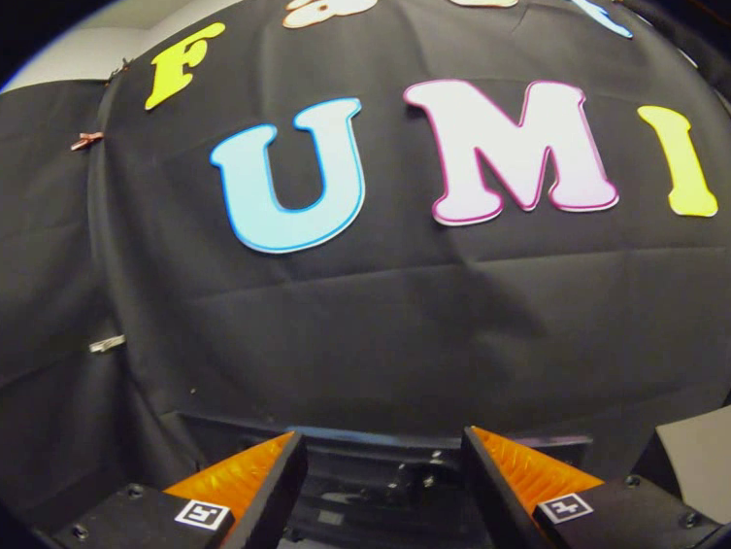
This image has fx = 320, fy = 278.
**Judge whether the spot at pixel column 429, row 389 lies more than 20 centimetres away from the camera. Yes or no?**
yes

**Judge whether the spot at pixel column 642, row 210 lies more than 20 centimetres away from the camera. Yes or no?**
yes

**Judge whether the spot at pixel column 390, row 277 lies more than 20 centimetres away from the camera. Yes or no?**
yes

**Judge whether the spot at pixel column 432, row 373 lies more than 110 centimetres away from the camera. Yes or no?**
no

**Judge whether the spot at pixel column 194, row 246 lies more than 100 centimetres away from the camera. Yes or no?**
no

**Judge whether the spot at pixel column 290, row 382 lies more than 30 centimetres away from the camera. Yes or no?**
yes

